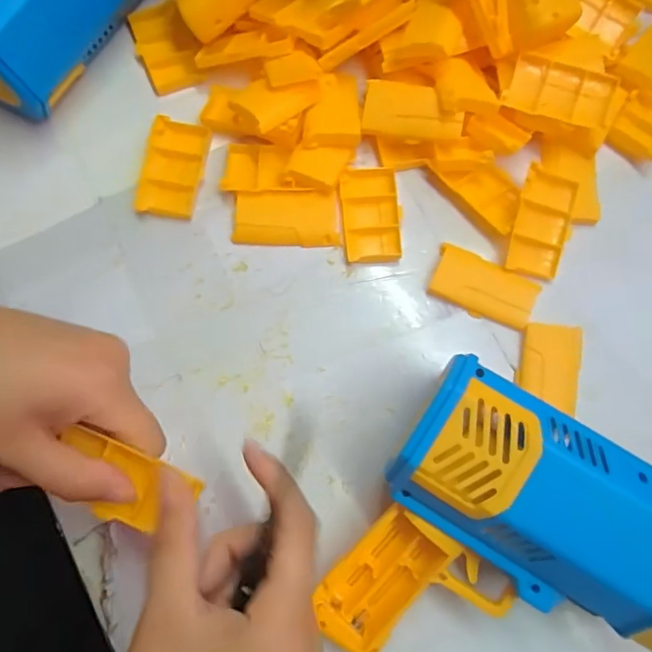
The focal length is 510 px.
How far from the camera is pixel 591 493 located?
20.9cm

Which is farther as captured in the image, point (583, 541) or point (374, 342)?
point (374, 342)

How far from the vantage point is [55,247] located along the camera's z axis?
333 millimetres

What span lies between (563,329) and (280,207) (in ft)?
0.62

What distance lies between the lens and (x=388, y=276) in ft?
1.05

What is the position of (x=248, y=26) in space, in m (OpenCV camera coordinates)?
(-0.052, -0.201, 0.355)

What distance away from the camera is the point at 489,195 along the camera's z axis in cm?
33.0

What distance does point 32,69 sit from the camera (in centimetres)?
31.1

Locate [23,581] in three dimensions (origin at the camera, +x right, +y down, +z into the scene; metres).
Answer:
(-0.202, 0.171, 0.342)

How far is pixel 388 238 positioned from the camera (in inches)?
12.61

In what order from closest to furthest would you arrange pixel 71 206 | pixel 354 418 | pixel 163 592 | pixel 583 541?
pixel 163 592
pixel 583 541
pixel 354 418
pixel 71 206

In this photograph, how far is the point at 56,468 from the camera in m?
0.21

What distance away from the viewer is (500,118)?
1.047 ft

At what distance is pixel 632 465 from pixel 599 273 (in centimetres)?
14.8

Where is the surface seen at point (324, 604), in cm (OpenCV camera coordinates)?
(-0.1, 14.1, 24.9)

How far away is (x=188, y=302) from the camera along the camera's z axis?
31.7 centimetres

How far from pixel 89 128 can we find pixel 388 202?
0.21 meters

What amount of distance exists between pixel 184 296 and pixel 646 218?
0.31 m

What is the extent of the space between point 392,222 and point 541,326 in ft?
0.37

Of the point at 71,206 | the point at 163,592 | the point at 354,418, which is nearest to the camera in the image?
the point at 163,592

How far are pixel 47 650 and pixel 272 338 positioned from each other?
0.818 ft

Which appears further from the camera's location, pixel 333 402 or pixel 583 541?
pixel 333 402
